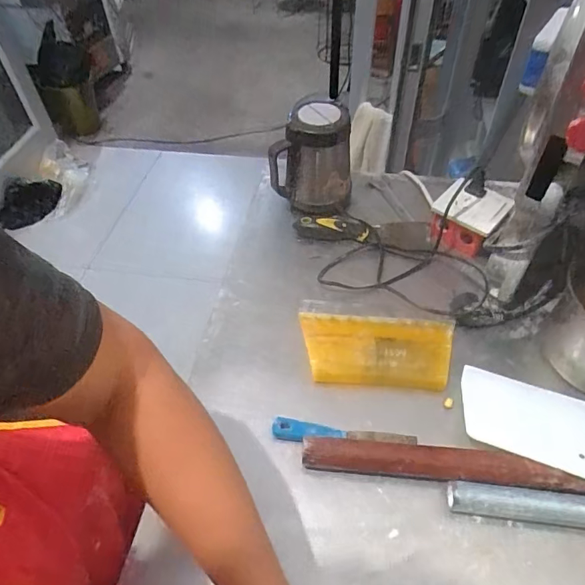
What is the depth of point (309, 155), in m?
0.62
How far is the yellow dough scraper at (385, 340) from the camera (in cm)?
53.7
